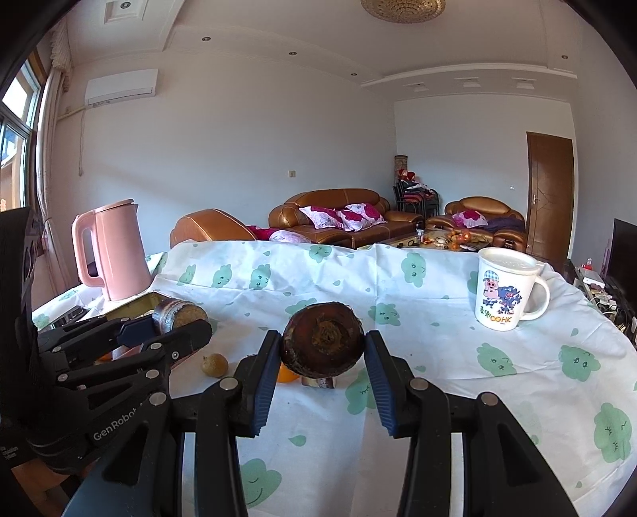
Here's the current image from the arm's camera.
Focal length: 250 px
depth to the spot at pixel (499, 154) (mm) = 2873
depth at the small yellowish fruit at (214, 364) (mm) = 222
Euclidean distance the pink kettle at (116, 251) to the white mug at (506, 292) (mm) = 703
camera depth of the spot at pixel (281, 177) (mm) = 2854
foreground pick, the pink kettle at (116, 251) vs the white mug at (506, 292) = white mug
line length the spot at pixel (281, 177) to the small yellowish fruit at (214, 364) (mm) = 2958
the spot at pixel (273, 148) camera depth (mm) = 2676
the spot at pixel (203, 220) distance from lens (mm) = 1394
